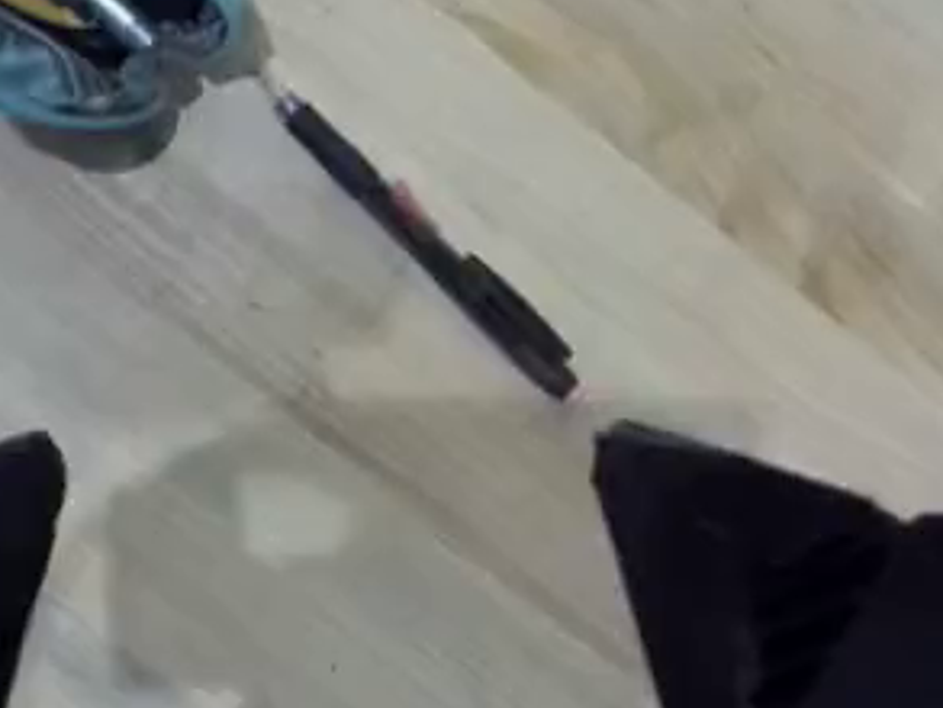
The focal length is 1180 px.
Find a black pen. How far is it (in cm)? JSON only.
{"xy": [494, 307], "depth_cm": 38.2}
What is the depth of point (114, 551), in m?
0.382
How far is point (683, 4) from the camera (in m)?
0.390
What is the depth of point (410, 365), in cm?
38.6
